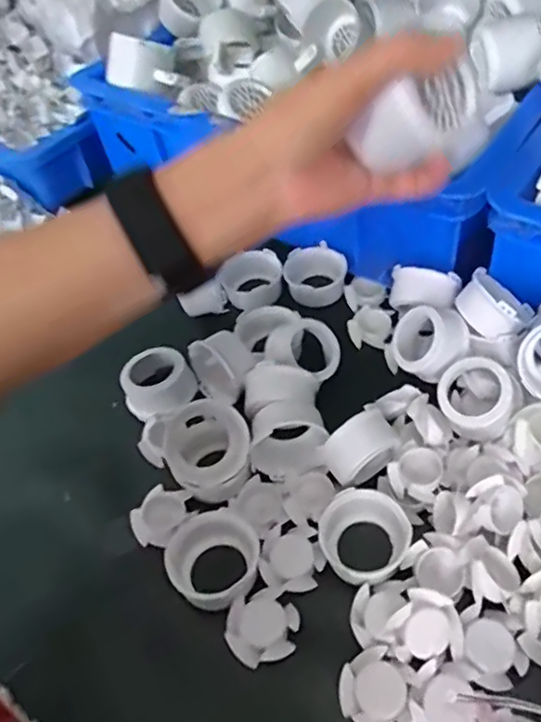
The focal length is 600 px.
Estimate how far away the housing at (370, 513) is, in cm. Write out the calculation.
Edge pixels: (361, 488), (361, 585)
Actual span ≈ 5.9 cm
Span in the image = 585 − 488 = 97 px
Depth = focal length × actual span ÷ span in the image = 600 × 5.9 ÷ 97 = 36.5 cm
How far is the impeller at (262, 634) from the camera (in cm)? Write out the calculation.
Edge pixels: (256, 593), (256, 668)
Actual span ≈ 4.3 cm
Span in the image = 668 − 593 = 75 px
Depth = focal length × actual span ÷ span in the image = 600 × 4.3 ÷ 75 = 34.4 cm
